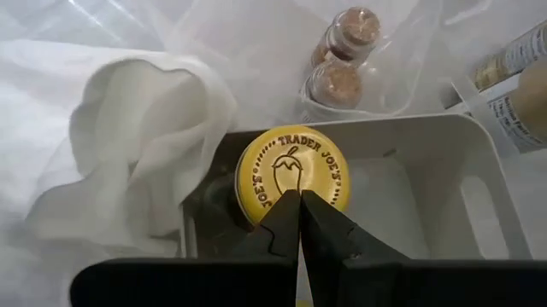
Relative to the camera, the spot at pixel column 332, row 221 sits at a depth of eight centimetres.
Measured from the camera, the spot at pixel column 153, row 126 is eleven centimetres away.
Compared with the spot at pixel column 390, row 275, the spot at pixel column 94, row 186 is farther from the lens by seven centimetres.
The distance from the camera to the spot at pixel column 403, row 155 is twenty-four centimetres.
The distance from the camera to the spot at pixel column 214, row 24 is twenty-six centimetres.
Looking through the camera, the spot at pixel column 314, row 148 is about twelve centimetres away.
